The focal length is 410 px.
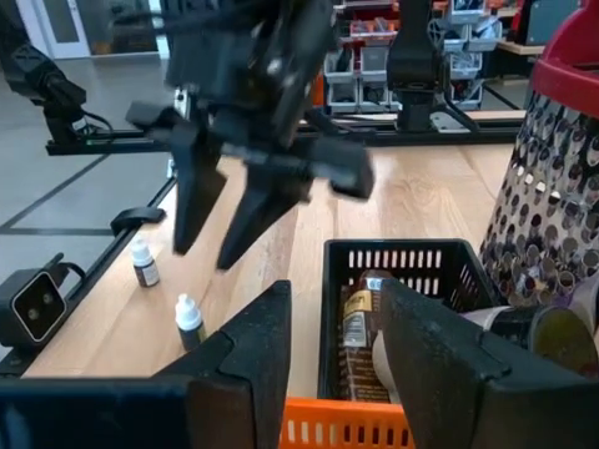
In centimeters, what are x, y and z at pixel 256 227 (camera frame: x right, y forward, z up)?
(-2.9, 27.0, -0.2)

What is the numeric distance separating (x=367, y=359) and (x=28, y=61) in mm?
706

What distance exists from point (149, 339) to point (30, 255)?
83.30 inches

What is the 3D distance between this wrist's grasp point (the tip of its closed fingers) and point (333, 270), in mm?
211

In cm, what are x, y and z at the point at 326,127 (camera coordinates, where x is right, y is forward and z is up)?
(4.5, 67.5, 16.2)

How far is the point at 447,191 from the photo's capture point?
51.8 centimetres

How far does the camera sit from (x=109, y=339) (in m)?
0.32

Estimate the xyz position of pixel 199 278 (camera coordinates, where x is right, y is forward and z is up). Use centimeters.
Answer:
(-9.6, 38.4, -5.2)

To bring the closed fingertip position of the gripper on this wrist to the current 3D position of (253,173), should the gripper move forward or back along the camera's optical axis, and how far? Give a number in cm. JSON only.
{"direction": "forward", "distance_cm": 14.8}

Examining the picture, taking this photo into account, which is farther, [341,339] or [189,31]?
[341,339]

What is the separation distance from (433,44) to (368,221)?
0.30 metres

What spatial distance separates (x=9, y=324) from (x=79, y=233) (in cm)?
214.7

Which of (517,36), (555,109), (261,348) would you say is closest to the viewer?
(261,348)

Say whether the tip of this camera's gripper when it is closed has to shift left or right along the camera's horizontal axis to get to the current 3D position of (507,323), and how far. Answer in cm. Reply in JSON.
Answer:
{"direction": "right", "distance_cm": 8.4}

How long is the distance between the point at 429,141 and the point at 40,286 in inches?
22.60

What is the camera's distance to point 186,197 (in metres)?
0.28

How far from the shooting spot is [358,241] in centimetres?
32.4

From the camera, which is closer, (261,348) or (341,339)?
(261,348)

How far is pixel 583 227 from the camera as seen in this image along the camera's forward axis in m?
0.20

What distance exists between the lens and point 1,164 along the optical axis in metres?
3.16

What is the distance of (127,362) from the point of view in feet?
0.98

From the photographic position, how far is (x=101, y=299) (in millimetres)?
363

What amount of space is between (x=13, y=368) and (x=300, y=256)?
10.02 inches

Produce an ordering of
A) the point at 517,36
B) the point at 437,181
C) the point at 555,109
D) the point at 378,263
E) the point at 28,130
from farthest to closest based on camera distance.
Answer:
the point at 28,130 > the point at 517,36 > the point at 437,181 > the point at 378,263 > the point at 555,109

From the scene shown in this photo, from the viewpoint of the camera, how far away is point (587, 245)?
0.641 feet

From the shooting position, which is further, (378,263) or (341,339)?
(378,263)

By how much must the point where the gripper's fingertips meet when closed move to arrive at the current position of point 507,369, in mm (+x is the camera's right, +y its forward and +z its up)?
(21, -50, -3)
